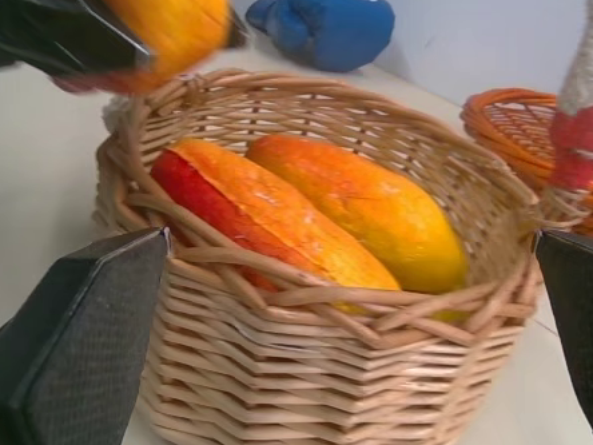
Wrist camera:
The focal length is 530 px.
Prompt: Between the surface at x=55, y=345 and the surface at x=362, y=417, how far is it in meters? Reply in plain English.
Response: approx 0.141 m

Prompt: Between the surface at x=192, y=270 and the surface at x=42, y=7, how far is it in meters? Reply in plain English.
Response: approx 0.086 m

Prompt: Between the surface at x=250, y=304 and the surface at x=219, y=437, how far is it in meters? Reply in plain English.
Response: approx 0.062 m

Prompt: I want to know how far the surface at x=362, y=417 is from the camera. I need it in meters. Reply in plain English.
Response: I'd say 0.181 m.

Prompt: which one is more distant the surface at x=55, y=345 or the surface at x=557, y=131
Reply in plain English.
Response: The surface at x=557, y=131 is farther.

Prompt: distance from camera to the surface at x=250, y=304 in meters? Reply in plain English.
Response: About 0.163 m from the camera.

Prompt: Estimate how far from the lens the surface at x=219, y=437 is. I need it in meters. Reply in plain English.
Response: Somewhere near 0.192 m.

